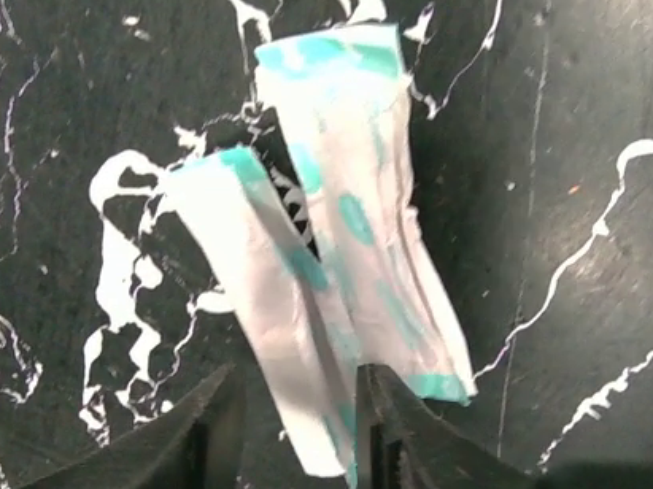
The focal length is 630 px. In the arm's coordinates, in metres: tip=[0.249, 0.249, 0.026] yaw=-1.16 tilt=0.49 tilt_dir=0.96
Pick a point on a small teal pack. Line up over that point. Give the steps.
Small teal pack: at (355, 305)
Going straight down, the gripper lands at: (299, 374)
Error right in the picture ≈ 0.013 m
Error up in the picture ≈ 0.020 m
Picture right, in the arm's axes = (cos(yaw), sin(yaw)) = (cos(-1.16), sin(-1.16)) = (0.399, -0.917)
Picture up, in the arm's axes = (-sin(yaw), cos(yaw)) = (0.917, 0.399)
Move = error right × picture right + error up × picture up = 0.013 × (0.399, -0.917) + 0.020 × (0.917, 0.399) = (0.024, -0.004) m
Target = tip + move = (0.249, 0.249) + (0.024, -0.004) = (0.273, 0.245) m
Length of the move = √(0.024² + (-0.004)²) = 0.024 m
Lined up already (within 0.02 m)? 0.024 ≥ 0.02, so no
